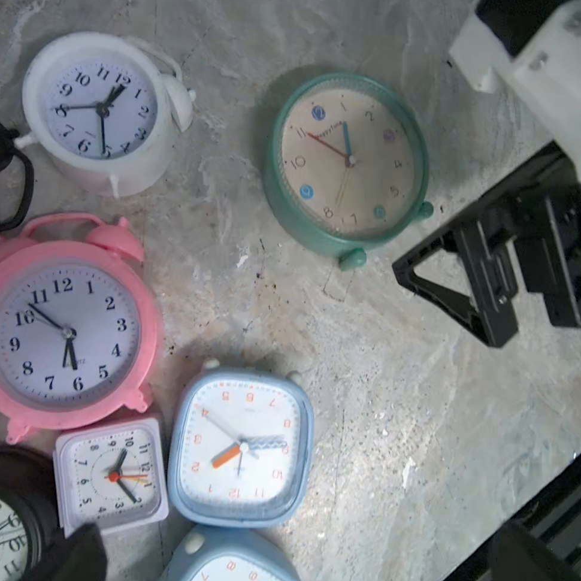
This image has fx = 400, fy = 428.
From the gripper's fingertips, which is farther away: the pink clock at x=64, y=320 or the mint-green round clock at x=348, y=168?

The mint-green round clock.

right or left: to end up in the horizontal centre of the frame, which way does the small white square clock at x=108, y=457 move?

Right.

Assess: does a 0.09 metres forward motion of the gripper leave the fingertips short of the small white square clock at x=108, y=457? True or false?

True.

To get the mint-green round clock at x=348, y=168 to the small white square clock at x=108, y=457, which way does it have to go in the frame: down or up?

Down.

